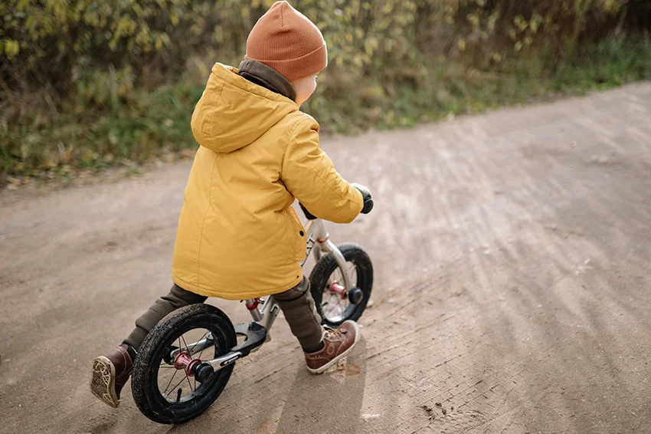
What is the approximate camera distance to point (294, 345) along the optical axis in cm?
301

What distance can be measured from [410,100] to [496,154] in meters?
2.29

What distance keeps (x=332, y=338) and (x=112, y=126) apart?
4.78 metres

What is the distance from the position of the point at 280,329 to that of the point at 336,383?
24.2 inches

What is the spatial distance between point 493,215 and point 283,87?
2801 mm

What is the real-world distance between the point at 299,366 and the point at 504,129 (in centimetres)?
493

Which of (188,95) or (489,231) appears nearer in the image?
(489,231)

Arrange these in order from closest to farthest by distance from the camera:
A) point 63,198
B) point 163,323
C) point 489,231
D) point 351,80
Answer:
point 163,323 < point 489,231 < point 63,198 < point 351,80

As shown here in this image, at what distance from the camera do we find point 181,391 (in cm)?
255

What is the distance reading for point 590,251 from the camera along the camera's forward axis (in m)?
3.71

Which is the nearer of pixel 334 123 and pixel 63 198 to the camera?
pixel 63 198

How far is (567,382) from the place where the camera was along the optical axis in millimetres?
2529

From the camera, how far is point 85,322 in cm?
322

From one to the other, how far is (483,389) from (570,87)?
7158 millimetres

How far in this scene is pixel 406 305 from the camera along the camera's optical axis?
10.9 ft

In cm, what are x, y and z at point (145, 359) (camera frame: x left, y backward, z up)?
(73, -216, -57)

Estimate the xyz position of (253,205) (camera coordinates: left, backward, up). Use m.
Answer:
(0.29, -2.18, 0.05)

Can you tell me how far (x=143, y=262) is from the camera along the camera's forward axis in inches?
155

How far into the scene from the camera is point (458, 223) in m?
4.41

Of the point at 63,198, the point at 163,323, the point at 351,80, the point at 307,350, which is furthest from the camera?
the point at 351,80

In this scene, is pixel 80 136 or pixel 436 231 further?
pixel 80 136

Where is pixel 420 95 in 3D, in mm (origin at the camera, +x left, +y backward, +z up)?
(-1415, -7938, 1802)

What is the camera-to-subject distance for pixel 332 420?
2414mm
